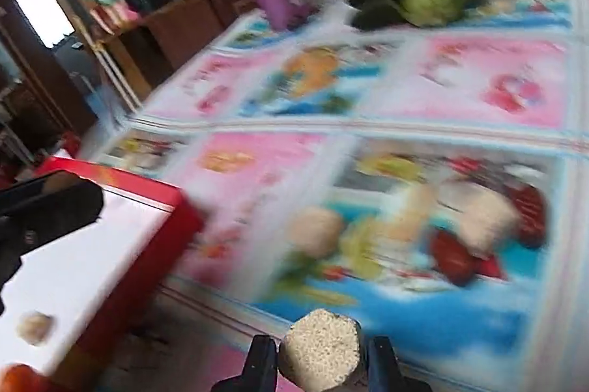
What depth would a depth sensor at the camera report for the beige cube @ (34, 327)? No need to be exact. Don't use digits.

twenty-two centimetres

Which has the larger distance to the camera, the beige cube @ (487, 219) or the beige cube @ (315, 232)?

the beige cube @ (315, 232)

